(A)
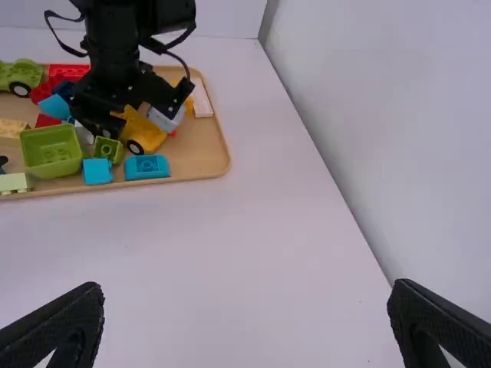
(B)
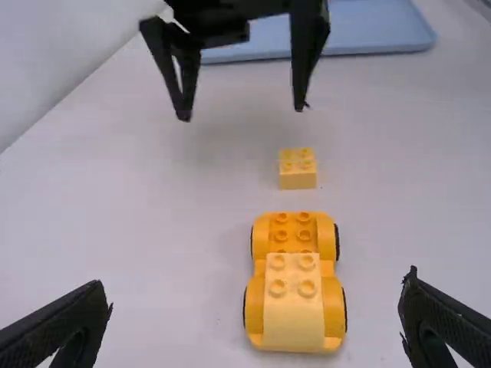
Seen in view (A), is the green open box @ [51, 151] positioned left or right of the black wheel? Left
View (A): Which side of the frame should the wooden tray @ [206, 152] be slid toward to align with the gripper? Right
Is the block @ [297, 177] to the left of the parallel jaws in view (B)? Nope
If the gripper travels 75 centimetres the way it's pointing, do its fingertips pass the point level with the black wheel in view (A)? Yep
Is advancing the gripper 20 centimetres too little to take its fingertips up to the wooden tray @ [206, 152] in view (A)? Yep
